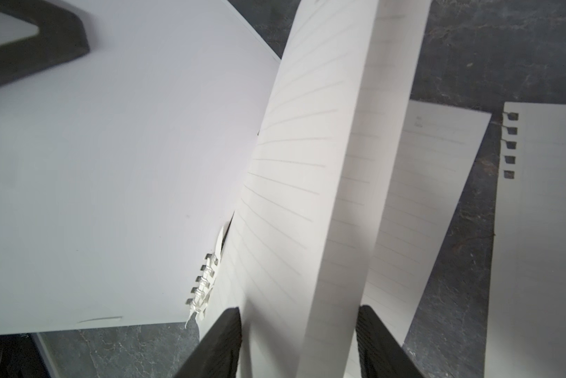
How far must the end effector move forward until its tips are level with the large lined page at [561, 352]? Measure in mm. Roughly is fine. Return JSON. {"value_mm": 22}
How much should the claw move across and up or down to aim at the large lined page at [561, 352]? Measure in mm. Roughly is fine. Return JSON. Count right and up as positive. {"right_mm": 152, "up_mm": -49}
